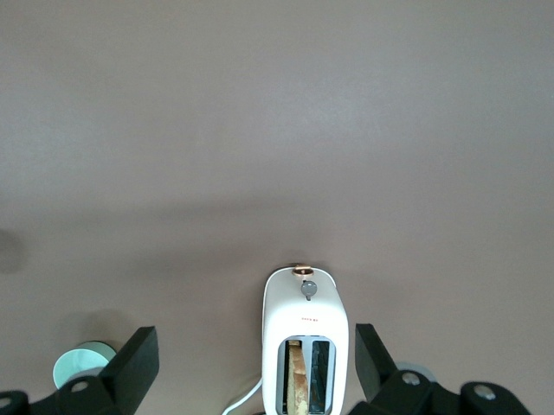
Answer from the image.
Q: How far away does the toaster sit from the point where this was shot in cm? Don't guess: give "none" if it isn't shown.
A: 50 cm
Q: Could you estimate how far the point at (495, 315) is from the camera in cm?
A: 66 cm
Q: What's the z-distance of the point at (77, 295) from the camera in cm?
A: 66 cm
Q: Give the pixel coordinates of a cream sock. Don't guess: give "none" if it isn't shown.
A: none
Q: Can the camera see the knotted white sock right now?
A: Nope
